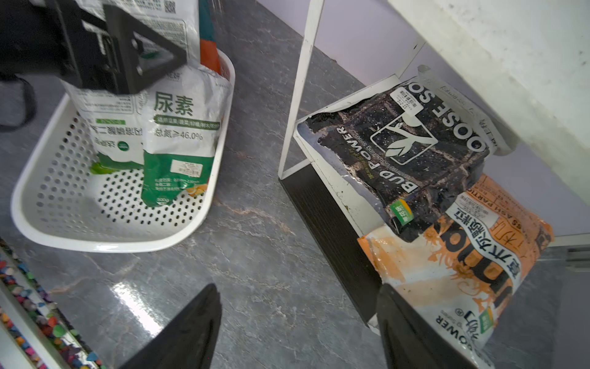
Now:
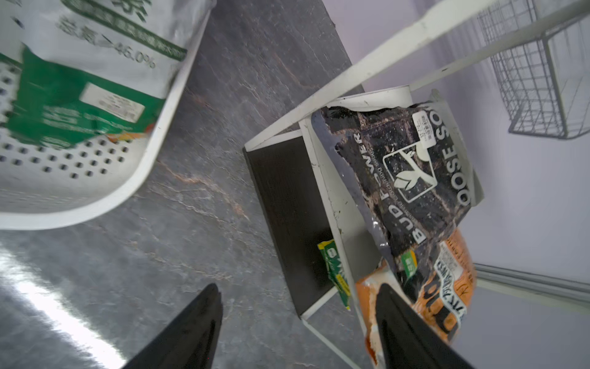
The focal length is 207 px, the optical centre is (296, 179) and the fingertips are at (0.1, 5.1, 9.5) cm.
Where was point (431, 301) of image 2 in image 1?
[463, 254]
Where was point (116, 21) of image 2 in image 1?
[178, 121]
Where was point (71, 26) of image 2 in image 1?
[160, 132]
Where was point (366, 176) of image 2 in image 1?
[348, 153]
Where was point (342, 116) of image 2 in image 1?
[324, 119]
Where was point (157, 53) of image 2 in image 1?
[202, 129]
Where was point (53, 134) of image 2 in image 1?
[161, 195]
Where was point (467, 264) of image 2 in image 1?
[507, 210]
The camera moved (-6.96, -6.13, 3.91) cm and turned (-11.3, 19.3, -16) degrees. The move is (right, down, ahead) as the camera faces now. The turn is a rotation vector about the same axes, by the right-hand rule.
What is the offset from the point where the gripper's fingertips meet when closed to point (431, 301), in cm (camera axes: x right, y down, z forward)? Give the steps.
In image 1: (463, 254)
Lens distortion: small
Without the rotation = (463, 254) rotated by (11.3, -19.3, 16) degrees = (349, 228)
Shift in x = 349 − 431 = -82 px
Pixels from centre = 349 − 296 = 53 px
Depth = (focal length × move right − pixels from centre × move ahead) / shift = (207 × (-6.96) − 53 × 3.91) / (-82) = (-1440.72 − 207.23) / (-82) = -1647.95 / (-82) = 20.1 cm
Right of the camera ≈ 13.1 cm
Down from the camera ≈ 11.1 cm
Offset = (right, down, depth) − fingertips = (13.1, 11.1, 20.1) − (0.1, 5.1, 9.5) = (13.0, 6.0, 10.6) cm
Between the fingers? no
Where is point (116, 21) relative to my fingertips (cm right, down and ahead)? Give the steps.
In image 1: (178, 121)
Lens distortion: small
Without the rotation = (178, 121) rotated by (11.3, -19.3, 16) degrees = (76, -13)
Shift in x = 76 − 116 = -40 px
Pixels from centre = 76 − 296 = -220 px
Depth = (focal length × move right − pixels from centre × move ahead) / shift = (207 × (-6.96) − (-220) × 3.91) / (-40) = (-1440.72 − (-860.2)) / (-40) = -580.52 / (-40) = 14.5 cm
Right of the camera ≈ -12.7 cm
Down from the camera ≈ -10.3 cm
Offset = (right, down, depth) − fingertips = (-12.7, -10.3, 14.5) − (0.1, 5.1, 9.5) = (-12.8, -15.4, 5.0) cm
Between the fingers? no
